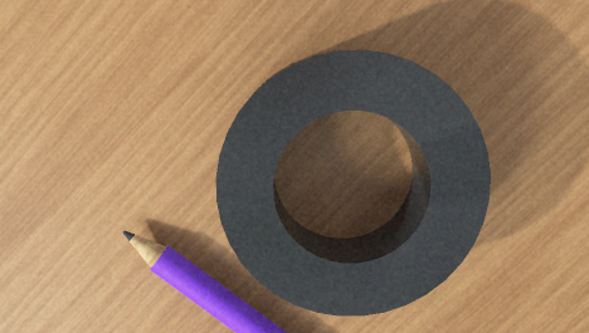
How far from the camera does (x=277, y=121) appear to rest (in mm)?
130

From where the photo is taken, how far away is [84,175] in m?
0.150

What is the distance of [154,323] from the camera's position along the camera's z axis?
15.7cm

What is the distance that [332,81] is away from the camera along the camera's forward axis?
0.129m

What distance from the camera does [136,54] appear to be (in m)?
0.146

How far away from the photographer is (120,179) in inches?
5.92

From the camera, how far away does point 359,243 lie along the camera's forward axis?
0.148 meters

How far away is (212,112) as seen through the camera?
148 millimetres
